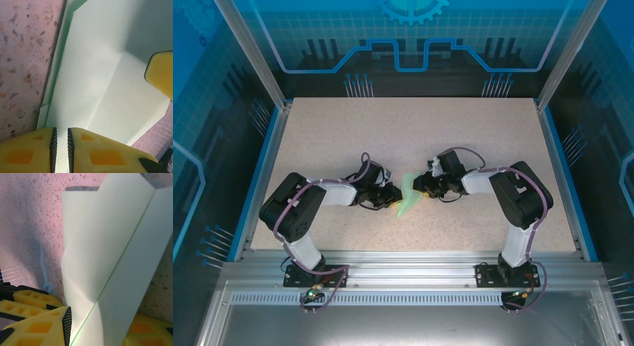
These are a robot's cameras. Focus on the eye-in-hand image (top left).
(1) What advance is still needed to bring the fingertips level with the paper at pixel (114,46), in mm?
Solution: ~24 millimeters
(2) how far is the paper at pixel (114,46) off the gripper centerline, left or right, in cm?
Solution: 2.6 centimeters right
